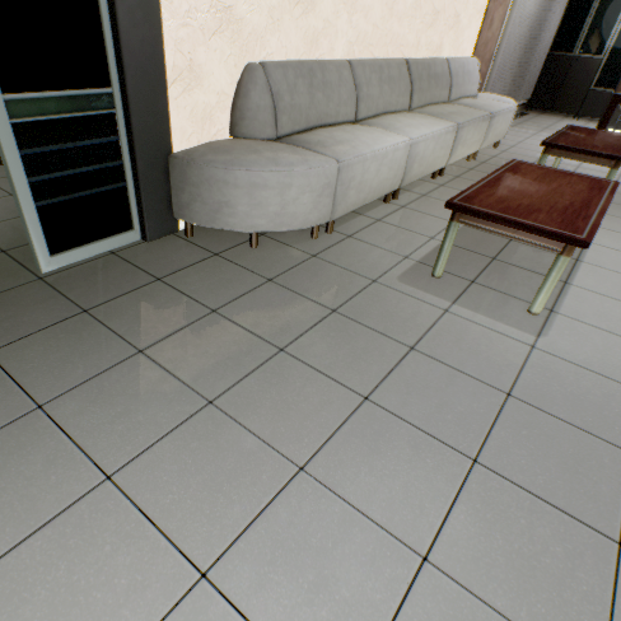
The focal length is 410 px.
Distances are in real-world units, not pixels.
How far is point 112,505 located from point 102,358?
797 mm

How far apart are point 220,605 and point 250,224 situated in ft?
7.45

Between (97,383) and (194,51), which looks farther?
(194,51)

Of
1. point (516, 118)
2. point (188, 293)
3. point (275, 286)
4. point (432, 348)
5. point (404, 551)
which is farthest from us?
point (516, 118)

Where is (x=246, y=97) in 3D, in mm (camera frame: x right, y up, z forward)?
(-483, 1536, 3020)

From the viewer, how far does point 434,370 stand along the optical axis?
2.11 m

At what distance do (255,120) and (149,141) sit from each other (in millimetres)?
830

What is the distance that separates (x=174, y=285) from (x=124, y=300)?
1.06 ft

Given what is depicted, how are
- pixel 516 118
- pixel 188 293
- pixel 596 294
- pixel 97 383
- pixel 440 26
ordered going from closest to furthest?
pixel 97 383
pixel 188 293
pixel 596 294
pixel 440 26
pixel 516 118

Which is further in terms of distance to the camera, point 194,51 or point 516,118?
point 516,118

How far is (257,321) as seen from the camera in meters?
2.28

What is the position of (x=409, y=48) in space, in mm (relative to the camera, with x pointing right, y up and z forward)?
(1102, 2994, 5003)

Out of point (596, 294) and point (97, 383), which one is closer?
point (97, 383)

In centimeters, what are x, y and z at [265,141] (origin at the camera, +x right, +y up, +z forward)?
(-35, 125, 311)

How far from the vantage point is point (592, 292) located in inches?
119

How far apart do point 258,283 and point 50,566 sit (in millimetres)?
1829

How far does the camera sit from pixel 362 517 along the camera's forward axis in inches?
55.1

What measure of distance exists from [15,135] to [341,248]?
2145 mm

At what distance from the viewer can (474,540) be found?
1.39 meters

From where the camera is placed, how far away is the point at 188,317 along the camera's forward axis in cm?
223

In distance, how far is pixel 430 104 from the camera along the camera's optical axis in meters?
5.59

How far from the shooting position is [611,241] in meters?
3.89

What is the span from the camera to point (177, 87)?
268 cm
